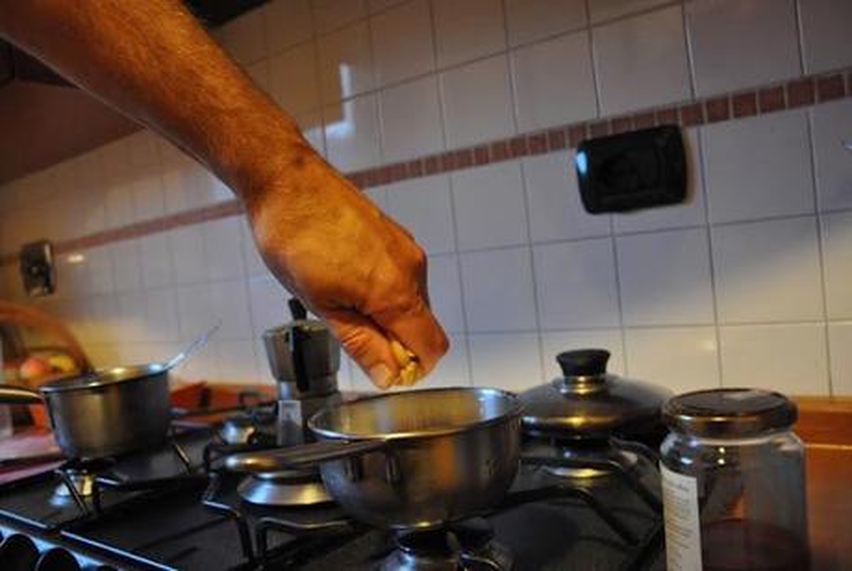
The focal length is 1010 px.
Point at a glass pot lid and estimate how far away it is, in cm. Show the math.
Position in the image: (589, 401)
Opposite edges: (521, 401), (669, 395)
Span in pixels = √((669 − 521)² + (401 − 395)²) = 148 px
True span ≈ 13.1 cm
Depth = focal length × true span / span in pixels = 1010 × 13.1 / 148 = 89.4 cm
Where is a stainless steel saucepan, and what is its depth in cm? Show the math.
Position in the image: (408, 455)
Opposite edges: (226, 466), (519, 447)
Span in pixels = √((519 − 226)² + (466 − 447)²) = 294 px
True span ≈ 20.4 cm
Depth = focal length × true span / span in pixels = 1010 × 20.4 / 294 = 70.1 cm
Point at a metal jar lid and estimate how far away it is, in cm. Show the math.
Position in the image: (730, 412)
Opposite edges: (664, 414), (797, 412)
Span in pixels = √((797 − 664)² + (414 − 412)²) = 133 px
True span ≈ 8.9 cm
Depth = focal length × true span / span in pixels = 1010 × 8.9 / 133 = 67.6 cm
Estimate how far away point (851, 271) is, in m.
0.92
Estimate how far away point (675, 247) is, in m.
1.02
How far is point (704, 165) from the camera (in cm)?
99.0
